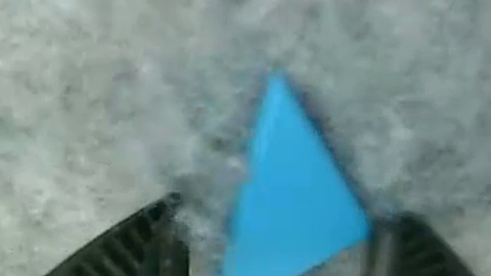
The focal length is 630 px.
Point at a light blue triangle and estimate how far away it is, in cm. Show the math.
Position in the image: (284, 196)
Opposite edges: (239, 194), (367, 227)
Span in pixels = √((367 − 239)² + (227 − 194)²) = 132 px
True span ≈ 2.5 cm
Depth = focal length × true span ÷ span in pixels = 630 × 2.5 ÷ 132 = 11.9 cm
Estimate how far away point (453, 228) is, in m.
0.117
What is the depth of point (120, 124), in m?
0.109
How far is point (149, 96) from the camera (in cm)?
10.7
